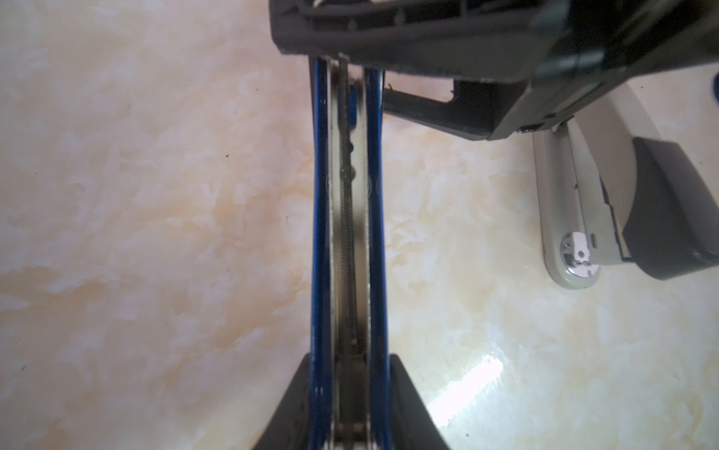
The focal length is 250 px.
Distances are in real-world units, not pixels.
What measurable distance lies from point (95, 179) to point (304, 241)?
0.120 meters

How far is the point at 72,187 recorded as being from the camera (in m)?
0.138

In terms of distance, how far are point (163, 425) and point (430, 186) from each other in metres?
0.193

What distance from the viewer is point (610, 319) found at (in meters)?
0.172

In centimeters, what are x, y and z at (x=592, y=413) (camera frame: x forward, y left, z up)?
(15.8, -15.2, -11.1)

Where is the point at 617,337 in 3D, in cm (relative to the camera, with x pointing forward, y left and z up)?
(17.0, -18.1, -7.2)

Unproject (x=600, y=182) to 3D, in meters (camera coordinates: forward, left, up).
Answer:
(0.150, -0.149, 0.023)

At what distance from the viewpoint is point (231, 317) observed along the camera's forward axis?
0.452 ft

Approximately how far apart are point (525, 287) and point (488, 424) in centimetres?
8.2

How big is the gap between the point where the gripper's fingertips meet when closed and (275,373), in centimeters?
6.2

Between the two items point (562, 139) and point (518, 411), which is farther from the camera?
point (562, 139)

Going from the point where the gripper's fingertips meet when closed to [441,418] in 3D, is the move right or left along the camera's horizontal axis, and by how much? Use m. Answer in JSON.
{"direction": "right", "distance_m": 0.053}

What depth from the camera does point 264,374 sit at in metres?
0.135

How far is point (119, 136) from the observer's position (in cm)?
14.6

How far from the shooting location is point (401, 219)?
0.163m

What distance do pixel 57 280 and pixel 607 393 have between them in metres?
0.327

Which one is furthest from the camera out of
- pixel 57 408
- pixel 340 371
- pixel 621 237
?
pixel 621 237

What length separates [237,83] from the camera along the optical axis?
0.164m

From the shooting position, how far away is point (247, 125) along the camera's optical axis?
0.522 feet

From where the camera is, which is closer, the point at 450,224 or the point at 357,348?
the point at 357,348

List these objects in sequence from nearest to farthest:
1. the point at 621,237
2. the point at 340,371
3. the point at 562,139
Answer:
the point at 340,371 < the point at 621,237 < the point at 562,139

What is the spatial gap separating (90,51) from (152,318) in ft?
0.512

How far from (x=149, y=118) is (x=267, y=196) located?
83 mm

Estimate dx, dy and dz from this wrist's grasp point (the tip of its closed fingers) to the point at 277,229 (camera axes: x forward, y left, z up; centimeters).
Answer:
(5.6, 4.3, 4.8)

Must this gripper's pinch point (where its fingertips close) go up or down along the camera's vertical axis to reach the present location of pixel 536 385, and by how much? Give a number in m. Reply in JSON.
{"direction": "down", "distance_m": 0.043}

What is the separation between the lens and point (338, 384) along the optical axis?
65 millimetres
